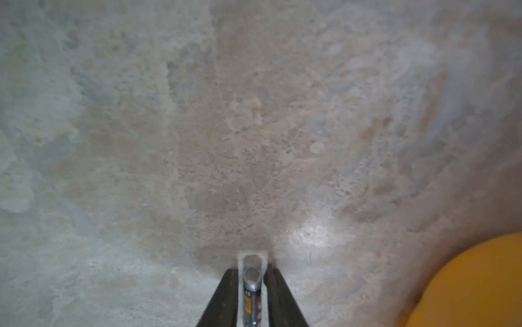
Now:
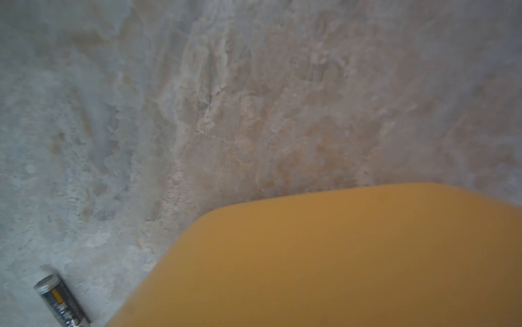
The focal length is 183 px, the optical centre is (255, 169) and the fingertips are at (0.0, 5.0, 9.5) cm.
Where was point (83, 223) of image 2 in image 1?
[333, 220]
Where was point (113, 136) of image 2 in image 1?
[446, 137]
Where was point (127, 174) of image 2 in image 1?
[428, 181]
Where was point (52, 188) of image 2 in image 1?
[328, 175]
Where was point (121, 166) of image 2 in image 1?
[428, 171]
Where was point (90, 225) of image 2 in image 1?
[340, 223]
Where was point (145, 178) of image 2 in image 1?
[444, 188]
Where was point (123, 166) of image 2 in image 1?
[431, 171]
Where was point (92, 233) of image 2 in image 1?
[334, 232]
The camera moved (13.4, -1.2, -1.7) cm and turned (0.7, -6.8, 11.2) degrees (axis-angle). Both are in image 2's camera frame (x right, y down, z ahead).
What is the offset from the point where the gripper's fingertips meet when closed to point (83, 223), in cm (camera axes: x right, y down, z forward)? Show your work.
Same point in image 1: (333, 220)
Lens distortion: small
Without the rotation = (333, 220) rotated by (-0.7, 6.8, -11.2) degrees = (370, 206)
Parallax in x = 370 − 83 = 287 px
Pixels from centre = 370 − 255 = 115 px
Depth = (focal length × move right − pixels from centre × move ahead) ÷ parallax = (183 × 13.4 − 115 × (-1.7)) ÷ 287 = (2452.2 − (-195.5)) ÷ 287 = 2647.7 ÷ 287 = 9.2 cm
Right of the camera = (x − centre x) × depth ÷ focal length = (83 − 255) × 9.2 ÷ 183 = -8.6 cm
Down from the camera = (y − centre y) × depth ÷ focal length = (223 − 169) × 9.2 ÷ 183 = 2.7 cm
From the fingertips = (right, down, depth) − fingertips = (-8.6, 2.7, 9.2) − (0.0, 5.0, 9.5) = (-8.6, -2.3, -0.3) cm
Between the fingers? no
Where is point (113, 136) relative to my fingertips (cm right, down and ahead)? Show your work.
Same point in image 1: (446, 137)
Lens distortion: small
Without the rotation = (446, 137) rotated by (-0.7, 6.8, -11.2) degrees = (485, 91)
Parallax in x = 485 − 113 = 372 px
Pixels from centre = 485 − 255 = 230 px
Depth = (focal length × move right − pixels from centre × move ahead) ÷ parallax = (183 × 13.4 − 230 × (-1.7)) ÷ 372 = (2452.2 − (-391)) ÷ 372 = 2843.2 ÷ 372 = 7.6 cm
Right of the camera = (x − centre x) × depth ÷ focal length = (113 − 255) × 7.6 ÷ 183 = -5.9 cm
Down from the camera = (y − centre y) × depth ÷ focal length = (136 − 169) × 7.6 ÷ 183 = -1.4 cm
From the fingertips = (right, down, depth) − fingertips = (-5.9, -1.4, 7.6) − (0.0, 5.0, 9.5) = (-5.9, -6.4, -1.9) cm
Between the fingers? no
